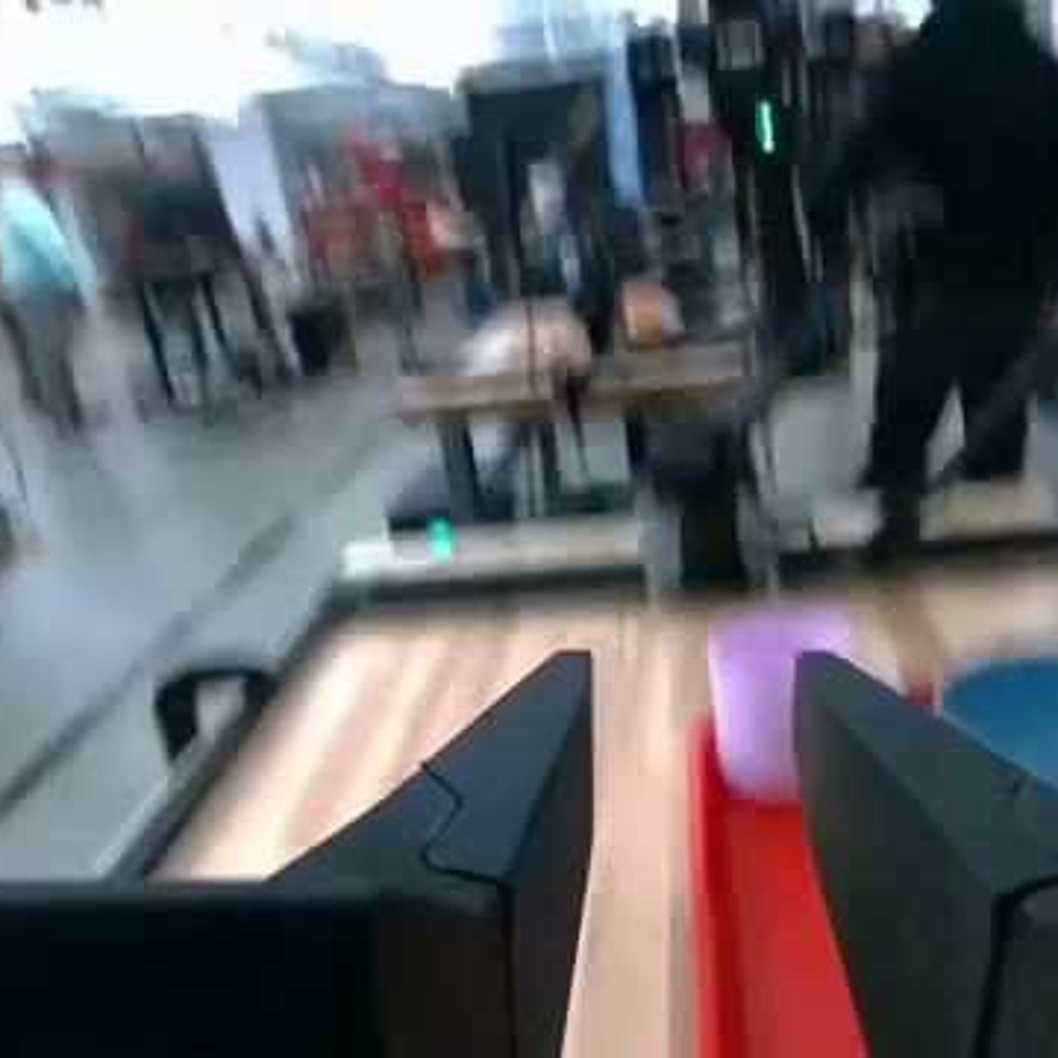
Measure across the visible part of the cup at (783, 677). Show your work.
Real size ~ 13.4 cm
Endpoints: (783, 603), (783, 800)
Apparent size = 800 - 603 = 197 px
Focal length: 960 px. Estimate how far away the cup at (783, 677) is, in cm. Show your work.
Depth = focal length * real size / apparent size = 960 * 13.4 / 197 = 65.3 cm
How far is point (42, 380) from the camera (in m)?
5.078
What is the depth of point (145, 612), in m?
3.349
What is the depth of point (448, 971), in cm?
5.1
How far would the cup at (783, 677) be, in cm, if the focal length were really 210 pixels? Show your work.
Depth = focal length * real size / apparent size = 210 * 13.4 / 197 = 14.3 cm
